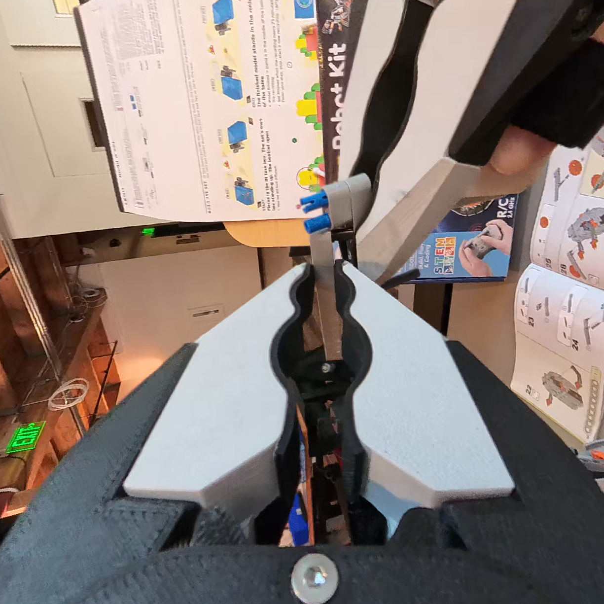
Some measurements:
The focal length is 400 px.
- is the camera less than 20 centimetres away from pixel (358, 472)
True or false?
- true
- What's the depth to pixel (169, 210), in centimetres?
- roughly 59.1 centimetres
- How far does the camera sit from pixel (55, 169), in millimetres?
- roughly 4122 millimetres
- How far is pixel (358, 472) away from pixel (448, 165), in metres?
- roughly 0.080 metres
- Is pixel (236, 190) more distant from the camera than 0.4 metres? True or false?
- true
